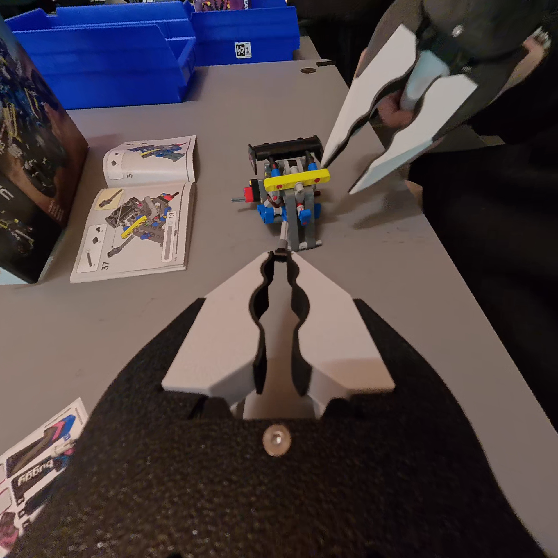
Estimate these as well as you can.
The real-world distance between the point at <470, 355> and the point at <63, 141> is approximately 47.2 cm.
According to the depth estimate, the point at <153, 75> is 39.6 cm from the camera.
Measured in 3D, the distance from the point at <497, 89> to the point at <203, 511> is 26.1 cm.
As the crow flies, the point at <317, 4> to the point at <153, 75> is 70.7 cm.
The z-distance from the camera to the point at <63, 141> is 28.6 cm.
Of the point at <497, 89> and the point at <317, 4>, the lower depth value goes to the point at <497, 89>.
